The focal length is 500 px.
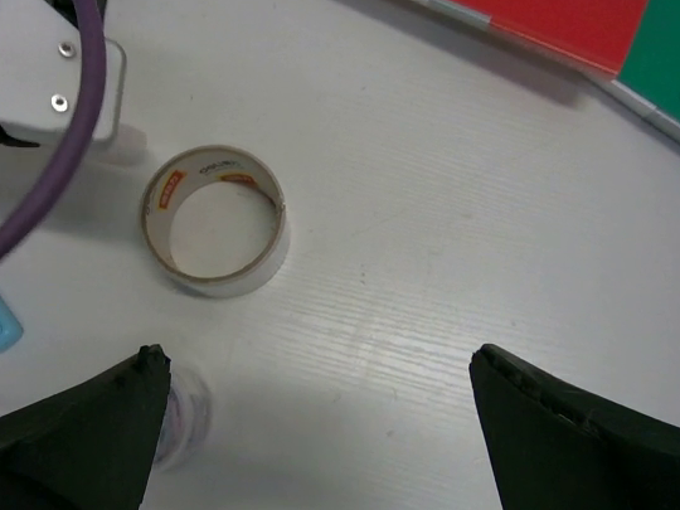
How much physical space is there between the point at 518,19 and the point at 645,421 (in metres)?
0.304

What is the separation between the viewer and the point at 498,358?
12.8cm

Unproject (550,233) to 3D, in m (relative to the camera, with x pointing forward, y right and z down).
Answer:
(0.330, 0.139, -0.014)

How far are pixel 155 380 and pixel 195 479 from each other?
0.615 ft

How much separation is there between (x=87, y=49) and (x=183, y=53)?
0.678ft

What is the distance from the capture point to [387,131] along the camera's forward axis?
342 mm

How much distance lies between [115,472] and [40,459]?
31mm

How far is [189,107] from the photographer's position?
341 millimetres

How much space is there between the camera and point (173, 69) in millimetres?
347

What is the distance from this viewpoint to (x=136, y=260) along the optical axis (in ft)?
1.034

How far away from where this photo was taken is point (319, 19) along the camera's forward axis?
14.17 inches

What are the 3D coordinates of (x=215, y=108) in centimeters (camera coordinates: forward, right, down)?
(34.1, -8.5, -10.0)

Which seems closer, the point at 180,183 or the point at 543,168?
the point at 180,183

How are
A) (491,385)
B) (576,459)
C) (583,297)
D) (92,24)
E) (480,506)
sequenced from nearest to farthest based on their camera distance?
(576,459) < (491,385) < (92,24) < (480,506) < (583,297)

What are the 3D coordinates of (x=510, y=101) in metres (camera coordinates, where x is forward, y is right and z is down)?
(0.351, 0.118, -0.106)

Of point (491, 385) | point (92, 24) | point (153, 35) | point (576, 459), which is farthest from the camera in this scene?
point (153, 35)

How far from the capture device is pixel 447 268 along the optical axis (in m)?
0.322

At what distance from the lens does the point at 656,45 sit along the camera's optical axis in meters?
0.354

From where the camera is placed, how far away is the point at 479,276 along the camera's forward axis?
0.322 m

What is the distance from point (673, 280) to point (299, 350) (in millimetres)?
248

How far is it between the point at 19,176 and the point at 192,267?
0.135m

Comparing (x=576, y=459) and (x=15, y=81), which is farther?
(x=15, y=81)

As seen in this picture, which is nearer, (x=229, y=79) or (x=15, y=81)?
(x=15, y=81)
